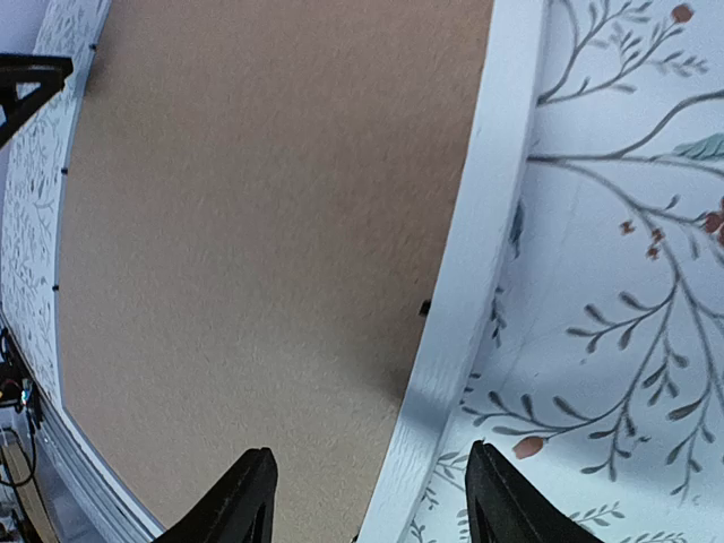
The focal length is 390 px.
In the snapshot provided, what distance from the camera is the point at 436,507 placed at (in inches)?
4.88

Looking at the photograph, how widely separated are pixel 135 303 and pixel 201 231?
3.19 inches

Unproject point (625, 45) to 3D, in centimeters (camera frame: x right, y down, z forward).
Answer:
(8.1, -6.9, 8.7)

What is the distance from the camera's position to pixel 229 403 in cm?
16.3

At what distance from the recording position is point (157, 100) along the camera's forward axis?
0.18m

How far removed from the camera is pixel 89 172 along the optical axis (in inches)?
9.12

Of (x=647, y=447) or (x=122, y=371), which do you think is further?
(x=122, y=371)

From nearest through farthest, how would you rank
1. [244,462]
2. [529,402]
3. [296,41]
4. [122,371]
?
[244,462], [529,402], [296,41], [122,371]

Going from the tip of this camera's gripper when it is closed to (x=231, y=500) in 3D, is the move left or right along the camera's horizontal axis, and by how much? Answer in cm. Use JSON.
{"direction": "left", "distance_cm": 2.9}

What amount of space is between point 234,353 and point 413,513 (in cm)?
9.8

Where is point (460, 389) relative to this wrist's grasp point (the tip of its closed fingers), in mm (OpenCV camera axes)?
(29, -15, 20)

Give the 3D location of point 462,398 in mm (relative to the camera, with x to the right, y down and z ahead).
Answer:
(31, 41, 116)

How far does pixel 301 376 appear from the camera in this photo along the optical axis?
0.14 m

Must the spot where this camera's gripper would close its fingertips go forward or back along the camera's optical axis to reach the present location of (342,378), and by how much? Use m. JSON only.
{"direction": "forward", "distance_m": 0.040}

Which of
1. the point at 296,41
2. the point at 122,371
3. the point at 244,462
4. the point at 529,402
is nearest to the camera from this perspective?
the point at 244,462

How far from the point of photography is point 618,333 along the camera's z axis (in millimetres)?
95

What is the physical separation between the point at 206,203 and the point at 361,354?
3.80 inches

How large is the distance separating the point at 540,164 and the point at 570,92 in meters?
0.03

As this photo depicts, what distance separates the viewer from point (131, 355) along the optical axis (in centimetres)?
21.0

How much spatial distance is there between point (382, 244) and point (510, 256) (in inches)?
1.62

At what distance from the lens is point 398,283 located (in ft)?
0.41

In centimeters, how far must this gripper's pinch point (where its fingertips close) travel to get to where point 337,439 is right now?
4.5

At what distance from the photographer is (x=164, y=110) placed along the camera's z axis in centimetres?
17.9

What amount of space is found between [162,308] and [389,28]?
17.0 cm

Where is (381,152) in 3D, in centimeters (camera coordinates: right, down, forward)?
(0.6, -3.9, 12.4)

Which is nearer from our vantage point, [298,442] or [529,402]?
[529,402]

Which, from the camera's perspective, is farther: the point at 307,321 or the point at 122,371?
the point at 122,371
